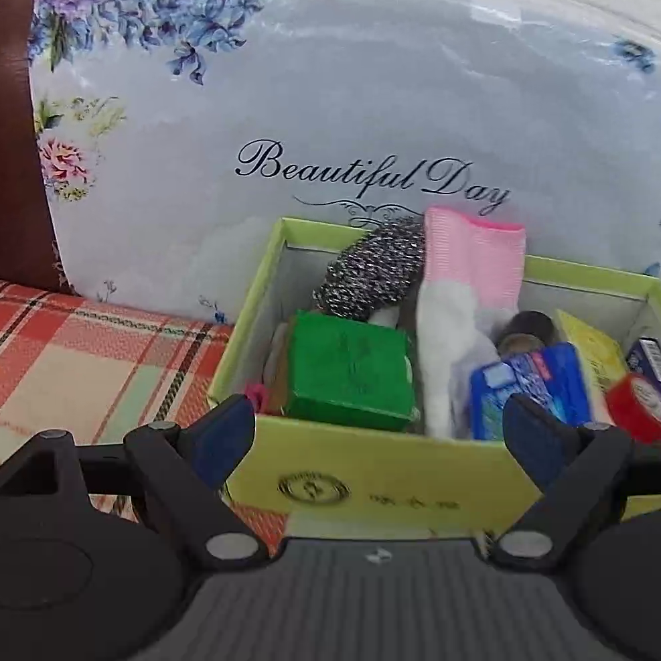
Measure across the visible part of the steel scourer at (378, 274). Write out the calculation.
Actual size ≈ 4.7 cm
Edge pixels: (354, 241), (400, 304)
Size in pixels = √((400 - 354)² + (304 - 241)²) = 78 px
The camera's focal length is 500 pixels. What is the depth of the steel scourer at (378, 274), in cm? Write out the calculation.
Depth = focal length · actual size / size in pixels = 500 · 4.7 / 78 = 30.1 cm
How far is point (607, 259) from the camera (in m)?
0.332
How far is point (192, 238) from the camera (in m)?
0.333
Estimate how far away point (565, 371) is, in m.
0.220
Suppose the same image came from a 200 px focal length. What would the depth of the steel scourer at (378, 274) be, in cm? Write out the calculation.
Depth = focal length · actual size / size in pixels = 200 · 4.7 / 78 = 12.1 cm
